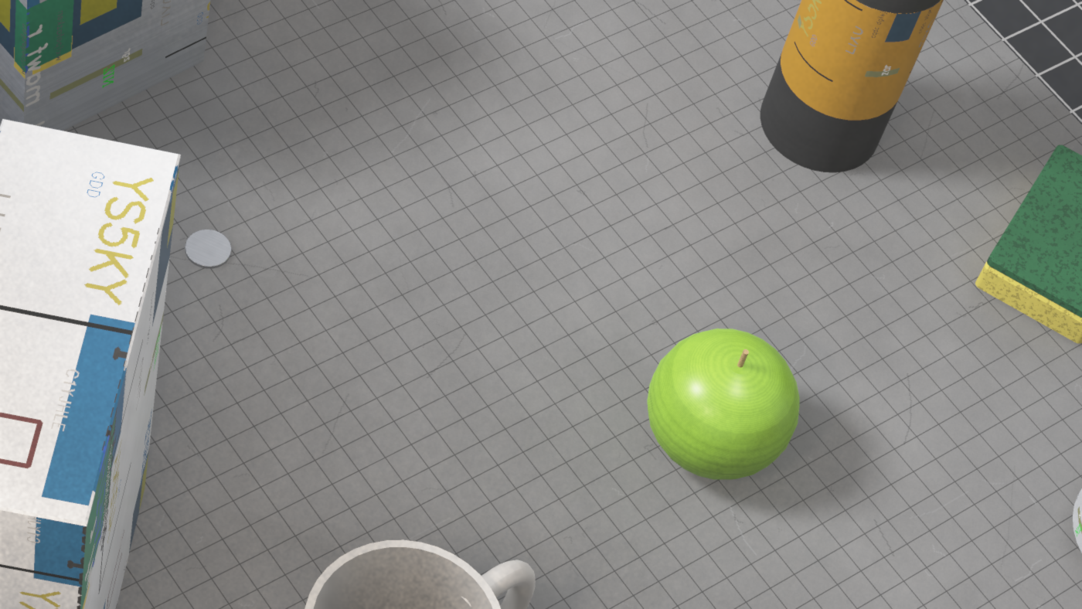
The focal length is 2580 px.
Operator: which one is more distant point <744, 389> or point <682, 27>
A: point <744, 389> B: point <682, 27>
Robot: B: point <682, 27>
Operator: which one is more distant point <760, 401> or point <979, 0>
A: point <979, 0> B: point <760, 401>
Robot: A: point <979, 0>
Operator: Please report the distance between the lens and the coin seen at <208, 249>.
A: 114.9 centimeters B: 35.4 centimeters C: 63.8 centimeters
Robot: A: 114.9 centimeters
